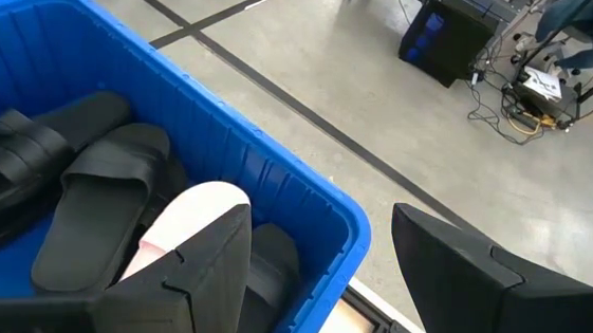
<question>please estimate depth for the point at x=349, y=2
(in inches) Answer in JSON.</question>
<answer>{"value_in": 113.1}</answer>
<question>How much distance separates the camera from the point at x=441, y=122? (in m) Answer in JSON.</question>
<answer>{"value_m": 2.286}</answer>
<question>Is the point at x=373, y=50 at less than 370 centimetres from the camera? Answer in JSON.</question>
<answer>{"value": true}</answer>
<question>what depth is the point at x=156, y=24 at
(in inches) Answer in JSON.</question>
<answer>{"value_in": 82.9}</answer>
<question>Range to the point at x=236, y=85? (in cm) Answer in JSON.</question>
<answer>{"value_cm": 198.9}</answer>
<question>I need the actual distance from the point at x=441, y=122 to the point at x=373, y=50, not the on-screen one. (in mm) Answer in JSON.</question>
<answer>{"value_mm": 742}</answer>
